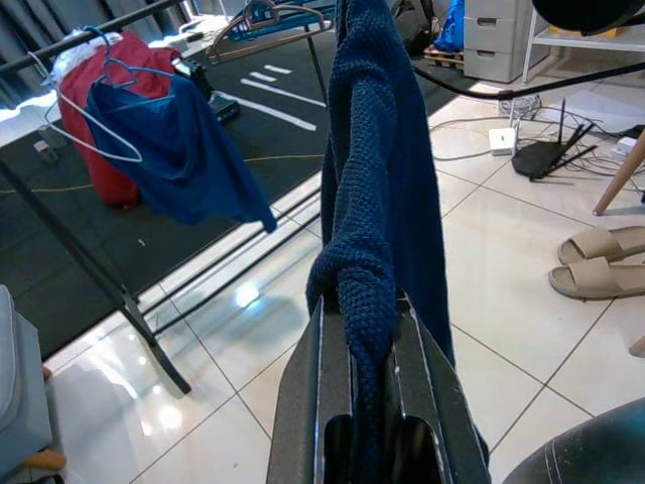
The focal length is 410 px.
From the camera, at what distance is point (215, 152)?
1056 mm

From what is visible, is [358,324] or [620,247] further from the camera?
[620,247]

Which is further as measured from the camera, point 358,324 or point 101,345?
point 101,345

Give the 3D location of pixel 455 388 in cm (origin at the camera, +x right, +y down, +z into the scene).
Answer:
(2.2, 2.5, 6.9)

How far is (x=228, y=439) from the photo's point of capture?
1.03m

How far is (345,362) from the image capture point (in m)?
0.07

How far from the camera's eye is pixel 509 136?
162.4cm

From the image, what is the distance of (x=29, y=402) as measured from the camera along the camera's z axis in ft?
3.13

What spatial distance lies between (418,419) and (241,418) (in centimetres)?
111.7

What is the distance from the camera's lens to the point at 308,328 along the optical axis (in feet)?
0.26

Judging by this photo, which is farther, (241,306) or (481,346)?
(241,306)

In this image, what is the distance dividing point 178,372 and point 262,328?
27.5 cm

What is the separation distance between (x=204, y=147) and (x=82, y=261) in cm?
40.2

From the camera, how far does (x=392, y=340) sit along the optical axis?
2.95 inches

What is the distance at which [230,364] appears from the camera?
46.82 inches

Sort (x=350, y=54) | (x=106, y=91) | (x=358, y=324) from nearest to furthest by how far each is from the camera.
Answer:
(x=358, y=324), (x=350, y=54), (x=106, y=91)

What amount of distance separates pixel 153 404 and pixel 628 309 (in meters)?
1.29

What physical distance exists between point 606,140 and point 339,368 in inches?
69.70

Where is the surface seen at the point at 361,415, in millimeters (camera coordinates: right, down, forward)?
(6, 31, 70)

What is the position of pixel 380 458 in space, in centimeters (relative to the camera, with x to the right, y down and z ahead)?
(0.9, 3.7, 6.9)

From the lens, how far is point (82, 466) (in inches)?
41.27

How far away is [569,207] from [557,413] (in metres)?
0.69

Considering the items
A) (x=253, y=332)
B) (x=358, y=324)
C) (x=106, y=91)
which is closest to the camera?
(x=358, y=324)
